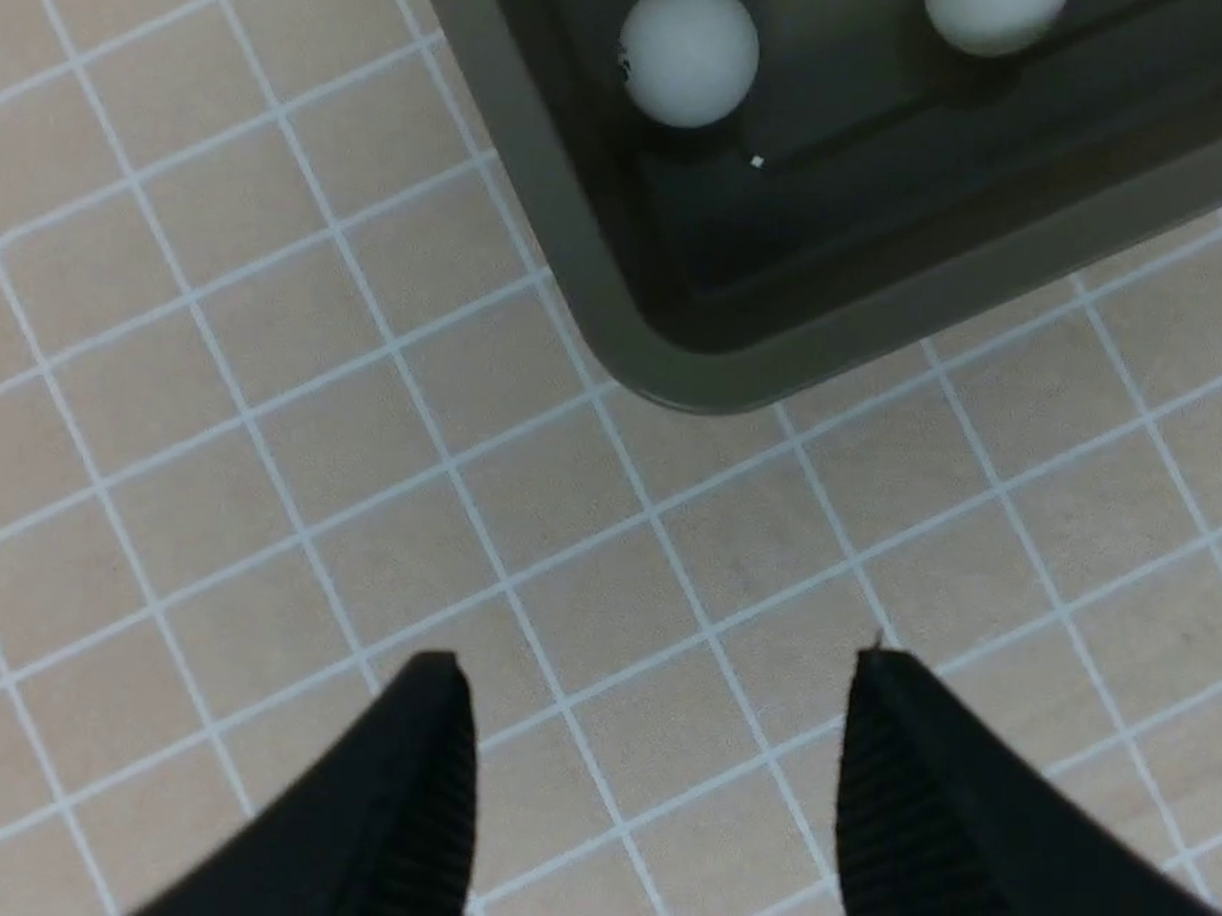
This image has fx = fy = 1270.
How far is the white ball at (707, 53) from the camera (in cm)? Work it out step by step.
Actual size ≈ 4.0 cm
Endpoints: (618, 53), (758, 53)
Apparent size = 758 - 618 = 140 px
Depth = focal length · actual size / apparent size = 1270 · 4.0 / 140 = 36.3 cm
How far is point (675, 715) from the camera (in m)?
0.375
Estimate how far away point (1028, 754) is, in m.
0.373
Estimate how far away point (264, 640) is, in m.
0.377
